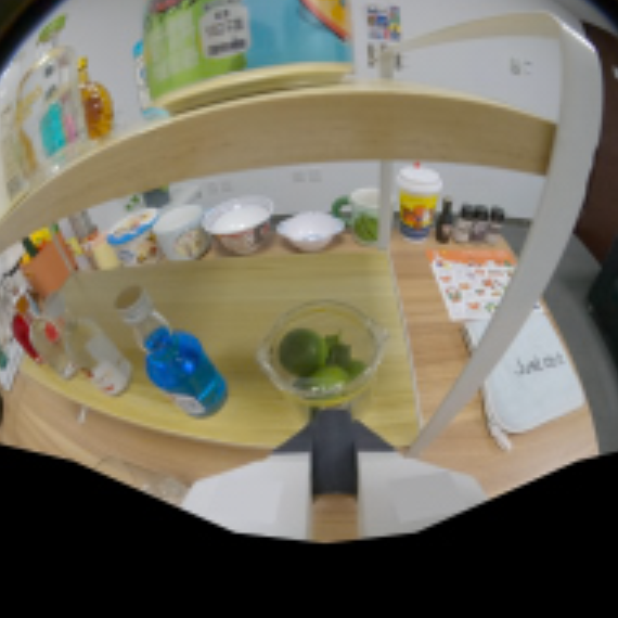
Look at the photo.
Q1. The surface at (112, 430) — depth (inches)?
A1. 12.7 inches

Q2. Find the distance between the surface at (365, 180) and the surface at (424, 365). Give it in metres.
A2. 1.738 metres

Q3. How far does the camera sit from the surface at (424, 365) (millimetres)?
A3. 360 millimetres

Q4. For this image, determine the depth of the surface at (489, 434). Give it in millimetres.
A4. 274 millimetres

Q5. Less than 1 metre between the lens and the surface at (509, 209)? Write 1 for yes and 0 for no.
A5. 0

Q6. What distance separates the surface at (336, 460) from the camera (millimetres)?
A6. 104 millimetres

